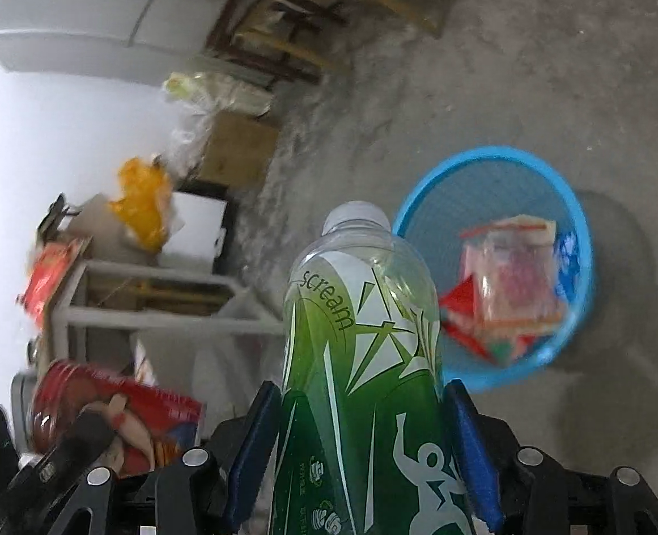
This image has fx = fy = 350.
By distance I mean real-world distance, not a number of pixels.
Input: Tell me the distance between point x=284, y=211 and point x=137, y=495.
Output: About 119.0 centimetres.
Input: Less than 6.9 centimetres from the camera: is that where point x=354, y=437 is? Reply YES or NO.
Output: NO.
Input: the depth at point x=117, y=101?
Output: About 164.2 centimetres.
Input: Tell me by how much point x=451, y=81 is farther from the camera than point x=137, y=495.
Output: About 59.5 centimetres.
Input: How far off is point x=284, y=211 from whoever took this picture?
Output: About 122.2 centimetres.
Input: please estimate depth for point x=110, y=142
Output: About 169.0 centimetres.
